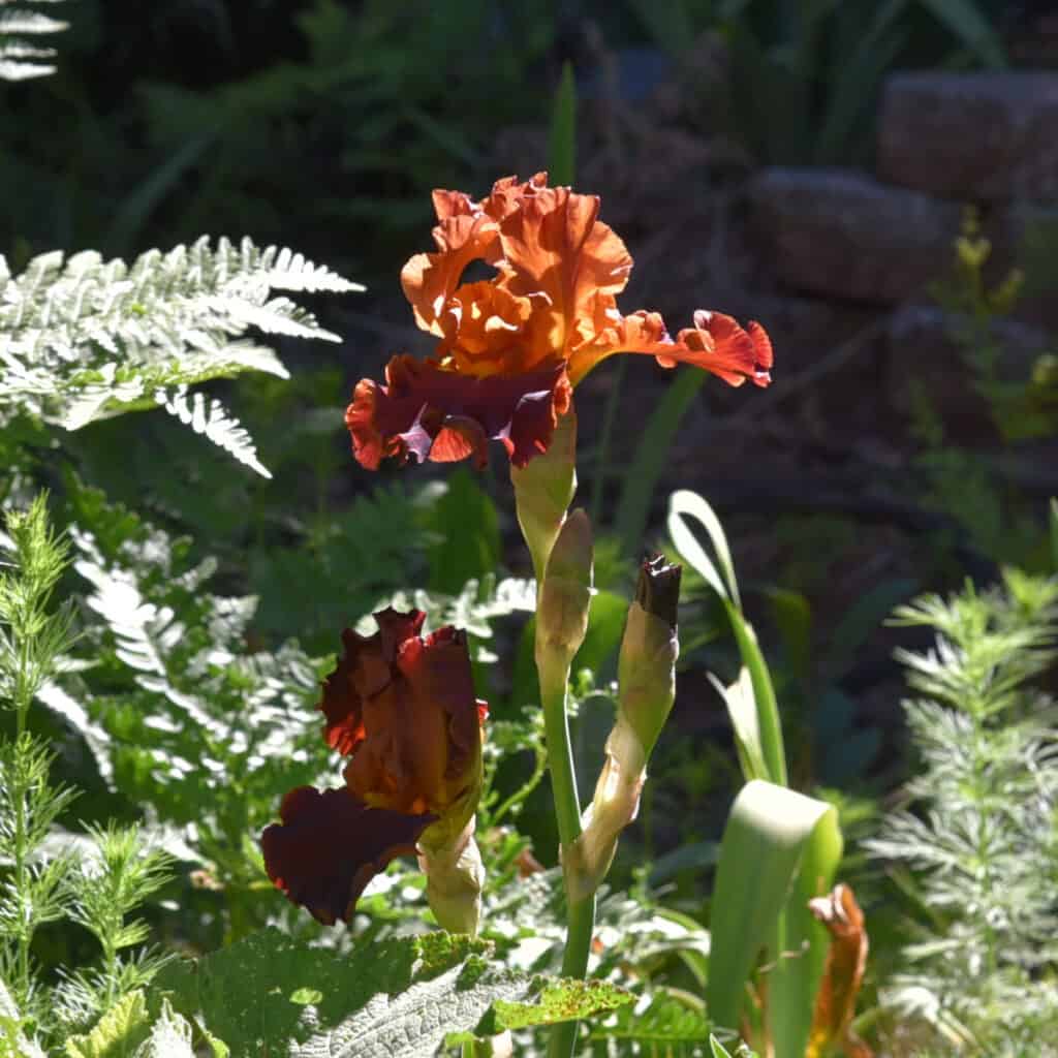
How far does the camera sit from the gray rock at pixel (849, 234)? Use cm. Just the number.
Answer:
233.7
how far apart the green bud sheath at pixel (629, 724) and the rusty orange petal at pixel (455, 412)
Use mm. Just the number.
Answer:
112
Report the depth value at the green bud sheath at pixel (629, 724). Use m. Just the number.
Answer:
0.750
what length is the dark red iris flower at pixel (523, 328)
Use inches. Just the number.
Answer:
4.7
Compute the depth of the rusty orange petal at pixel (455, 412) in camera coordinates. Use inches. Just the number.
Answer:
27.9
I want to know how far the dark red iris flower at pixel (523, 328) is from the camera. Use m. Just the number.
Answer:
0.733
